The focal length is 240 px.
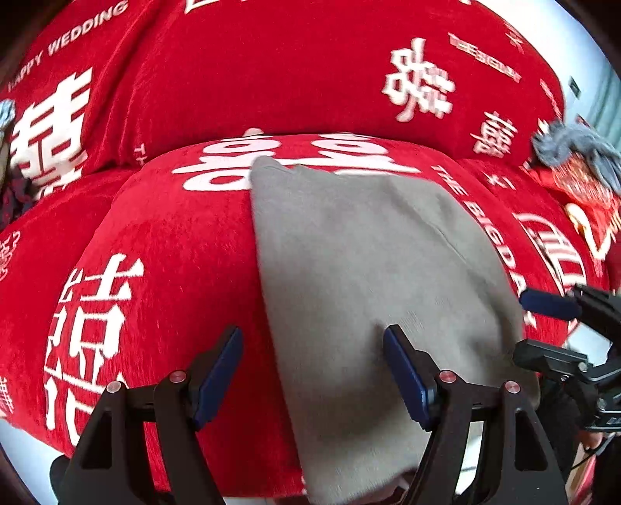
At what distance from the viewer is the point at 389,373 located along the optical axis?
0.375ft

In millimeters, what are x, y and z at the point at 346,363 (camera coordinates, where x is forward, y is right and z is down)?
(121, 18, 52)

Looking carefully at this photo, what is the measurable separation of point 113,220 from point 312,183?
0.910ft

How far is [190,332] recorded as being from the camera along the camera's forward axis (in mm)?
160

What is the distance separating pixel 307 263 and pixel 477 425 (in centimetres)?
15.5

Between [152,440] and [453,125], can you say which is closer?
[152,440]

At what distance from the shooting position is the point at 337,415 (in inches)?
4.15

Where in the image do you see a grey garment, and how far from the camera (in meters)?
(373,280), 0.151 meters

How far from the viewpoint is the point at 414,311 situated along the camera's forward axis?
14.0 centimetres

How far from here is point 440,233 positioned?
182 mm

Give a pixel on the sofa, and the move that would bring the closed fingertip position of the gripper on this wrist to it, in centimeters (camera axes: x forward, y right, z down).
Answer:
(162, 241), offset (8.0, -15.3, -5.9)

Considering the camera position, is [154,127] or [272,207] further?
[154,127]

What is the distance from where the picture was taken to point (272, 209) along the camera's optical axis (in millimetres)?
191

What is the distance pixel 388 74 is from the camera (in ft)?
1.11

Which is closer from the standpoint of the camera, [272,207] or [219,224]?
[272,207]

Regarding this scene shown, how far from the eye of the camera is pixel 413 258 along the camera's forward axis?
165 millimetres

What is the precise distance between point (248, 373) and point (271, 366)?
0.054 ft

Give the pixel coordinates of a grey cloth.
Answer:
(576, 146)

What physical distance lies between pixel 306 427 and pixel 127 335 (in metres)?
0.16

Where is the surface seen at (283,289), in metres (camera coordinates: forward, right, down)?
(0.149, -0.018, 0.015)
